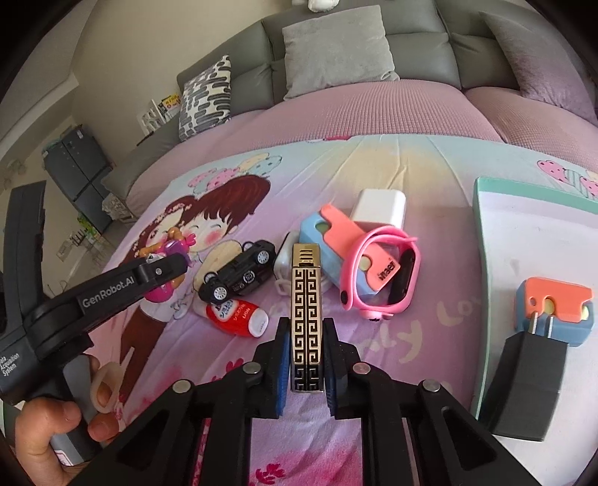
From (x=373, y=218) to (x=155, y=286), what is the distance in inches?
6.01

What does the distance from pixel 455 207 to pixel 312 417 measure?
0.197m

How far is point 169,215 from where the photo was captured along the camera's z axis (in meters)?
0.352

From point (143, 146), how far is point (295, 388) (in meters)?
1.612

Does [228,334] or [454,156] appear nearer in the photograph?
[228,334]

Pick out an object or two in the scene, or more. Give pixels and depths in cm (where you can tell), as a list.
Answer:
- small red bottle [239,316]: 16.0 cm
- gold-and-black patterned lighter [305,318]: 11.0 cm
- black toy car [239,270]: 17.7 cm
- grey sofa [420,55]
- teal-rimmed tray [482,232]: 11.2 cm
- black adapter [527,381]

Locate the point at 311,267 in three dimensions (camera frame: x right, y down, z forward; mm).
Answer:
(4, 2, 124)

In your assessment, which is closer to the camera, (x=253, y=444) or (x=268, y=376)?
(x=268, y=376)

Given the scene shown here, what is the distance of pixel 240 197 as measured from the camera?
0.292m

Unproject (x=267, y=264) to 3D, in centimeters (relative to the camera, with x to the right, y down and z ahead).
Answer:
(-2.9, 0.0, 18.3)

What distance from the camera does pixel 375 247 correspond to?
148 millimetres

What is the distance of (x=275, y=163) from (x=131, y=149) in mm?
2295

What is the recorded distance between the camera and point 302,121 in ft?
1.468

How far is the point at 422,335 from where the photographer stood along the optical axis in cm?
12.4

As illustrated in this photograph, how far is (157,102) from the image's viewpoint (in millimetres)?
1196

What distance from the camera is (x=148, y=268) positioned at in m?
0.110

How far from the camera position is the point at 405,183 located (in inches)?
8.00

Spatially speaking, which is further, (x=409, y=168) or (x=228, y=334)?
(x=409, y=168)
